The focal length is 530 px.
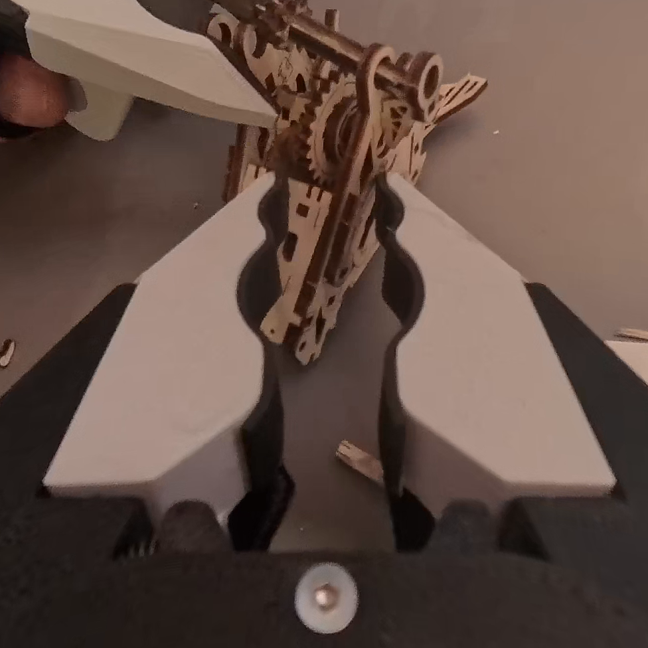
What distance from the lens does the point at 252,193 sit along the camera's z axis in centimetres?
11.7

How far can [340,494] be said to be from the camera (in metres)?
0.174

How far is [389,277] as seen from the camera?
0.360 feet

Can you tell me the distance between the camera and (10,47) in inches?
5.03

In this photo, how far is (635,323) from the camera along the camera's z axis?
15.9 centimetres

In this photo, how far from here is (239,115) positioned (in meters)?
0.141
